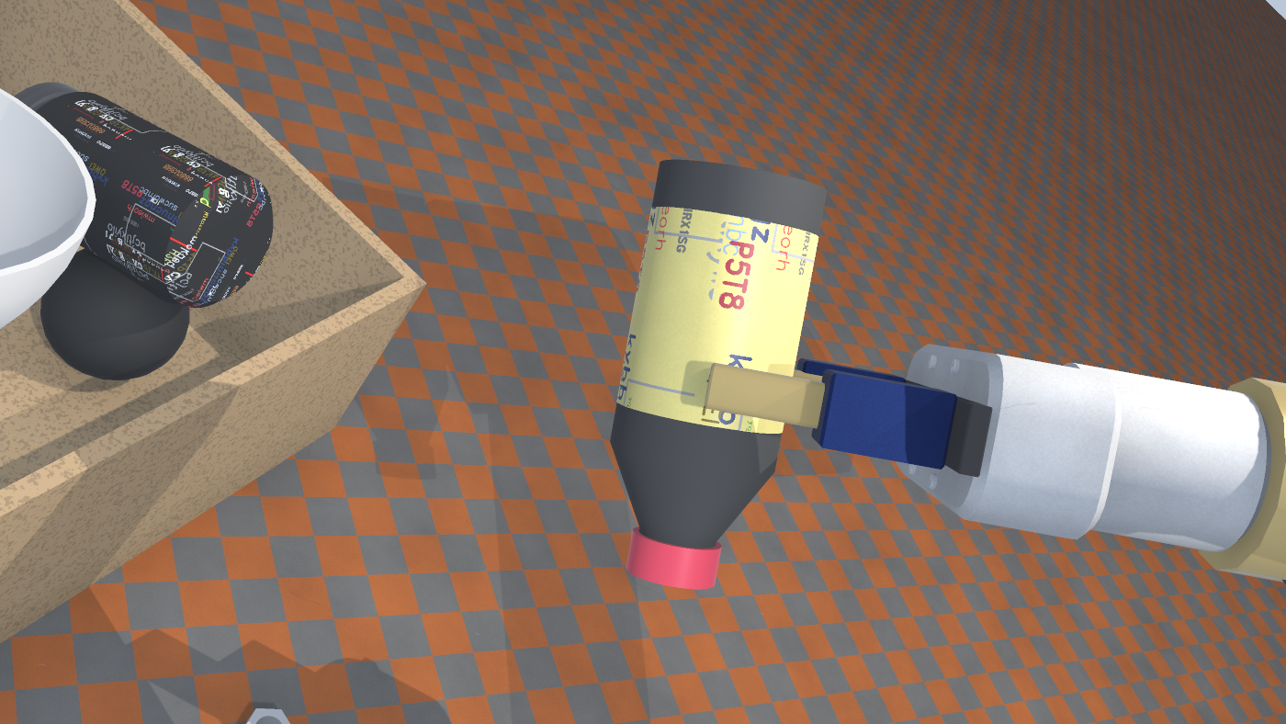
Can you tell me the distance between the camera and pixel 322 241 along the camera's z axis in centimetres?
60.3

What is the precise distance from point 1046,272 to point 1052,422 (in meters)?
1.151

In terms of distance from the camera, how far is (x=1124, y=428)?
36.8 cm

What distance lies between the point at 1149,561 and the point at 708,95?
0.611 metres

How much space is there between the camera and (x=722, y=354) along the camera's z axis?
369 mm

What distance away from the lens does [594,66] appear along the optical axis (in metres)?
1.122

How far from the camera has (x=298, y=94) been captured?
0.844 metres

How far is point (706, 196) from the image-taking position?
36.9 centimetres

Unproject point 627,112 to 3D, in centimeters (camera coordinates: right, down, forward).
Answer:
(-1.4, -22.7, 109.8)

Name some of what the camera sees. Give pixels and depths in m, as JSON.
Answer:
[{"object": "bottle", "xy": [690, 322], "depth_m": 0.370}]

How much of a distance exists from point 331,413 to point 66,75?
229 mm

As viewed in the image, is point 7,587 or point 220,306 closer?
point 7,587

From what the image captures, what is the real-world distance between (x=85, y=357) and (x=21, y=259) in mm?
84

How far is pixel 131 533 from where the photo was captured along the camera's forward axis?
0.520m

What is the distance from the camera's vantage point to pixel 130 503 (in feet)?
1.609

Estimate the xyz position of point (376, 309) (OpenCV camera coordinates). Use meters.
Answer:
(-0.125, -0.025, 0.562)

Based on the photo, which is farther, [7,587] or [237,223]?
[237,223]

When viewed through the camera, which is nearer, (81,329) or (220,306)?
(81,329)
